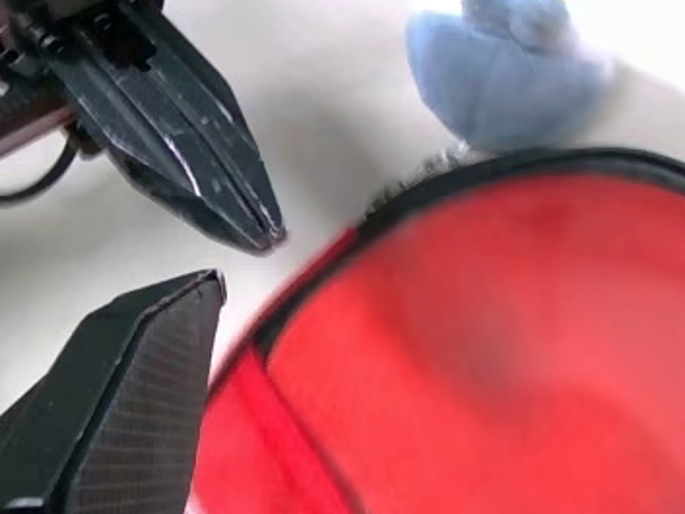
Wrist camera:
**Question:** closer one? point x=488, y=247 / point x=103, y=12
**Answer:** Point x=103, y=12

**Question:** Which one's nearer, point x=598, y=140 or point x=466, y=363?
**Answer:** Point x=466, y=363

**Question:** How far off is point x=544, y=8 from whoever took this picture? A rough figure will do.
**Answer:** 25 cm

